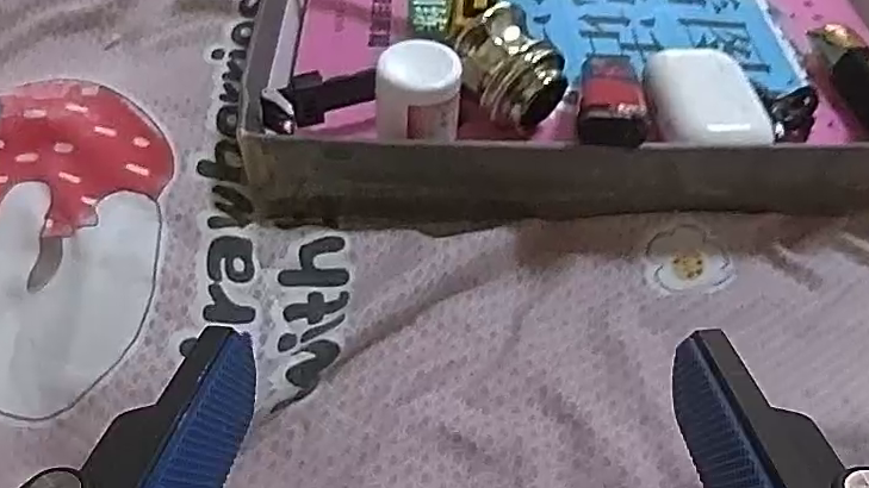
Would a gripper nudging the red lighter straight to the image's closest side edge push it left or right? Right.
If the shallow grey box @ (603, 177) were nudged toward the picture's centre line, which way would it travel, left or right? Left.
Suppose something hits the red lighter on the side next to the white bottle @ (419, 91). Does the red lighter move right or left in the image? Right.
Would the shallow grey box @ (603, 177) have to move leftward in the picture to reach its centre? Yes.
